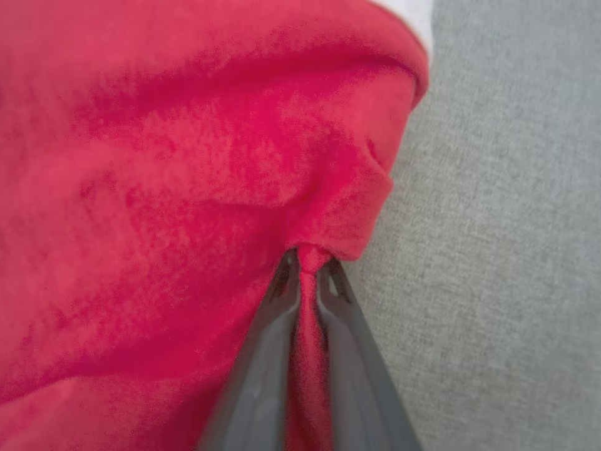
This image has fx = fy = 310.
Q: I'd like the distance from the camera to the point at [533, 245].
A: Its depth is about 106 mm.
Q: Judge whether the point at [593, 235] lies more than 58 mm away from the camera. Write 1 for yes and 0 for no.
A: 1
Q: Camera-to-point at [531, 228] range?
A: It's about 107 mm away.
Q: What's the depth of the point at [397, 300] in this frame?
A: It's roughly 105 mm from the lens.
